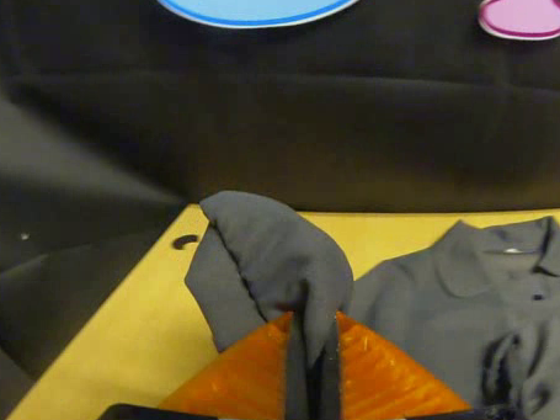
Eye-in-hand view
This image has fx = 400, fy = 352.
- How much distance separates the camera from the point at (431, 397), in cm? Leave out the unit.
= 8.9
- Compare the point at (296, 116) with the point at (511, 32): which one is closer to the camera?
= point at (511, 32)
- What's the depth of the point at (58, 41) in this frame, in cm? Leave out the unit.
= 45.6
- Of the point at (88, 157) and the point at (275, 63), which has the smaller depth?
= point at (275, 63)
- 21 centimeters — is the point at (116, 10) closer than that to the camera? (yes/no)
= no
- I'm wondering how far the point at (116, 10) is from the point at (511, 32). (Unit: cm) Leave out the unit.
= 50.0
